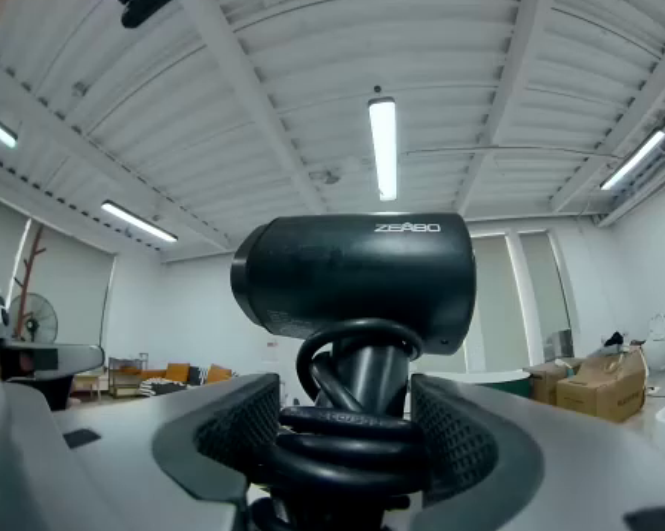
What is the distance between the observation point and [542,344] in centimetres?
276.7

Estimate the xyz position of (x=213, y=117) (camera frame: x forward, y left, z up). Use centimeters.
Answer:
(189.6, 122.4, 149.6)

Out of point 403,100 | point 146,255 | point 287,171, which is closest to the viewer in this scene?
point 403,100

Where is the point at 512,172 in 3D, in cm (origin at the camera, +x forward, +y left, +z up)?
(263.4, -266.2, 137.6)

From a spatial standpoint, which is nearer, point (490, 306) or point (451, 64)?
point (451, 64)

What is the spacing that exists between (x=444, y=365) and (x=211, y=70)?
470.1 cm

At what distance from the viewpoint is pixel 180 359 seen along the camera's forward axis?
413.8cm

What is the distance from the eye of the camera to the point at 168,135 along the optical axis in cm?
199.4

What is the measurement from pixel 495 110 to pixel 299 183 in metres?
2.322

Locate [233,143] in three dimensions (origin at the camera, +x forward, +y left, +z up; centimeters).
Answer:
(224.7, 112.2, 138.0)

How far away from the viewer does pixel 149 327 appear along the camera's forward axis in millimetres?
4473

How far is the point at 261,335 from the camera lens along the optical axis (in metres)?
3.920

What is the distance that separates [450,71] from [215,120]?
230.9 cm

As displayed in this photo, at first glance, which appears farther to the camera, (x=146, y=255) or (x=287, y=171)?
(x=146, y=255)

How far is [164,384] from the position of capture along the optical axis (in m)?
3.290

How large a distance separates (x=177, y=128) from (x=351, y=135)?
6.262ft

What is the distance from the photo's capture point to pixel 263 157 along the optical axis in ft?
8.269

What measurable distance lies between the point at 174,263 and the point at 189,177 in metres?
3.288

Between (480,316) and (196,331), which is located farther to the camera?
(196,331)

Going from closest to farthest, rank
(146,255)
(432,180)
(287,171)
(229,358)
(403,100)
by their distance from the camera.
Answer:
(403,100)
(287,171)
(432,180)
(229,358)
(146,255)

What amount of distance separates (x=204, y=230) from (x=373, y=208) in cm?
309.4

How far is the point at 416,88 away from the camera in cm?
168.5

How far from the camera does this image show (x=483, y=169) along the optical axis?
2379mm
